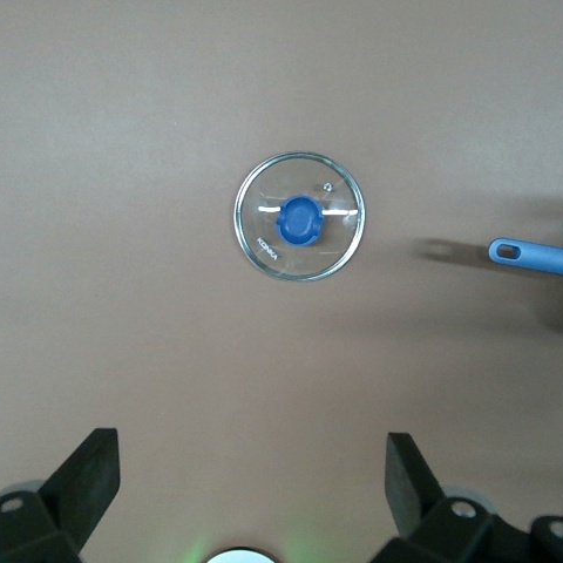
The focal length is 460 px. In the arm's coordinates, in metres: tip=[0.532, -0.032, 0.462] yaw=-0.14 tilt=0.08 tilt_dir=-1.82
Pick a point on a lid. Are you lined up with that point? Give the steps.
Lid: at (299, 217)
Spot straight below the gripper: (277, 275)
Offset right in the picture ≈ 0.030 m
Offset up in the picture ≈ 0.078 m
Picture right, in the arm's axes = (cos(yaw), sin(yaw)) = (cos(-0.14), sin(-0.14)) = (0.990, -0.140)
Picture up, in the arm's axes = (-sin(yaw), cos(yaw)) = (0.140, 0.990)
Move = offset right × picture right + offset up × picture up = 0.030 × (0.990, -0.140) + 0.078 × (0.140, 0.990) = (0.041, 0.073) m
Target = tip + move = (0.532, -0.032) + (0.041, 0.073) = (0.573, 0.041) m
Length of the move = √(0.041² + 0.073²) = 0.084 m
Lined up (within 0.02 m)? 0.084 ≥ 0.02, so no
